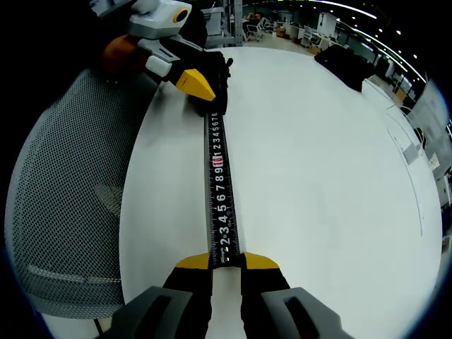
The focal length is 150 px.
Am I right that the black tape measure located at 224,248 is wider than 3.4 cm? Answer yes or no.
no
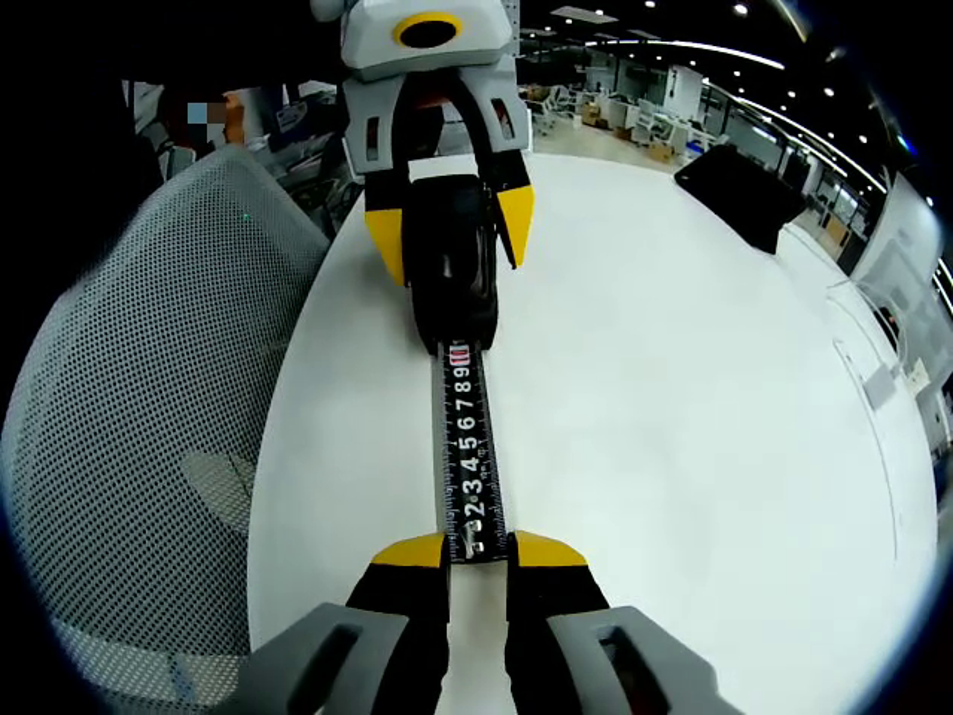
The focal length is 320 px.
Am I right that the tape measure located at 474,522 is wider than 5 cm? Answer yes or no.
no
